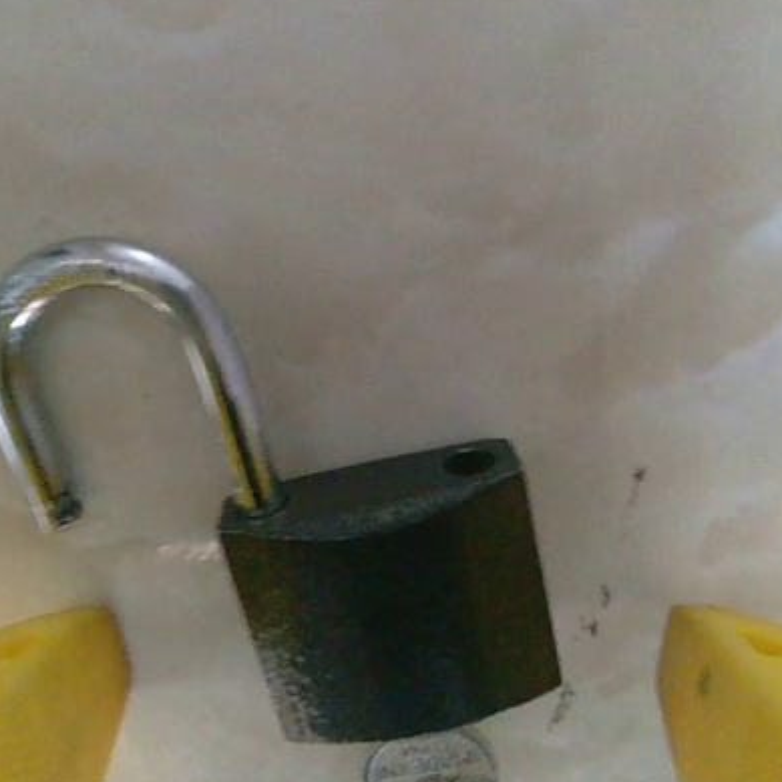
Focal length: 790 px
- the key near (429, 776) from gripper fingertips: 24 mm
- the shackle near (103, 258) left-right relation to gripper: Left
- the shackle near (103, 258) axial distance ahead of gripper: 6 mm
- the padlock near (393, 612) from gripper fingertips: 16 mm
- Fingers up or down in cam image for the shackle near (103, 258): Up
